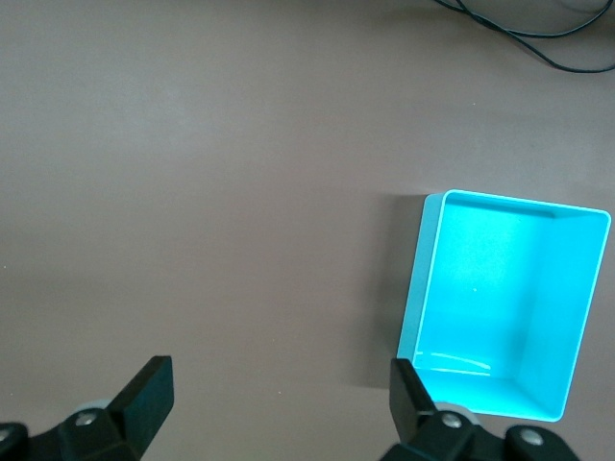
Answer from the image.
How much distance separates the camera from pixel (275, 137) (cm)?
58.4 cm.

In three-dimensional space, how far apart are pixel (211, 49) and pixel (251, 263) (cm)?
33.8 cm.

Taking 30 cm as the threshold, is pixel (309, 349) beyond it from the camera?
Yes.

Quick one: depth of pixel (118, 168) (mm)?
584 mm.

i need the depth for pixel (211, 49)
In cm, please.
56.4 cm.

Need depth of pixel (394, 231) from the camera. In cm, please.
60.7 cm.

